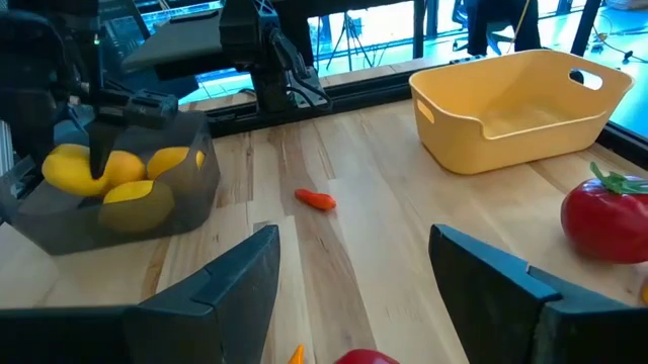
What advance is still needed to bring the fingertips level with the yellow lemon at <138, 202> (cm)? Format: JSON
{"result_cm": 18.8}

Determine if the end effector, advanced 20 cm along its pointing direction, would still be short of the yellow basket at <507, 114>. Format: JSON
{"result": true}

Exercise: find the lateral displacement from the fingertips to the tomato at <603, 213>. Report lengths in cm. Format: JSON Count right as positive.
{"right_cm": 18.4}

